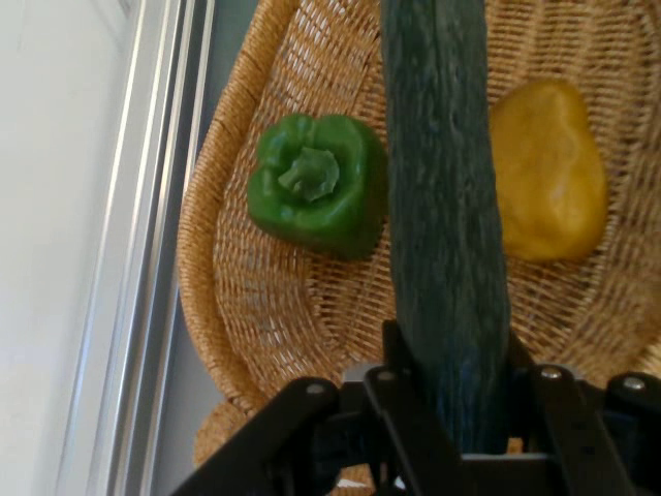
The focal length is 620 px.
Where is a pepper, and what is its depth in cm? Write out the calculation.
Position in the image: (317, 186)
Edge pixels: (304, 246), (338, 114)
Apparent size = √((338 - 304)² + (246 - 114)²) = 136 px
Real size ≈ 7.0 cm
Distance from the camera = focal length · real size / apparent size = 620 · 7.0 / 136 = 31.9 cm
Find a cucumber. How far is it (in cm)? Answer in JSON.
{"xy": [446, 238], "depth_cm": 14.4}
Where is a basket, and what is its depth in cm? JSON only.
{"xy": [279, 312], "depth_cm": 37.6}
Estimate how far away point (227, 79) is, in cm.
53.0
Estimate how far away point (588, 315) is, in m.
0.310
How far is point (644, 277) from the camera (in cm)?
30.1
